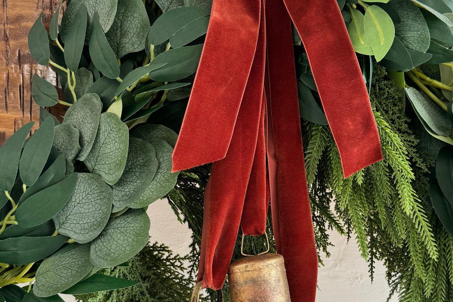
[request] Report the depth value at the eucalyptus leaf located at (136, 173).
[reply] roughly 0.791 m
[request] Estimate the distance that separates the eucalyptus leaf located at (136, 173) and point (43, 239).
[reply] roughly 0.112 m
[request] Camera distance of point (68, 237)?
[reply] roughly 0.797 m
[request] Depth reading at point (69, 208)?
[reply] roughly 0.780 m
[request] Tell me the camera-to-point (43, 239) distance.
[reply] roughly 0.778 m
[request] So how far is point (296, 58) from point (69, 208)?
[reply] roughly 0.297 m
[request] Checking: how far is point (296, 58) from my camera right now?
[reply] roughly 0.878 m
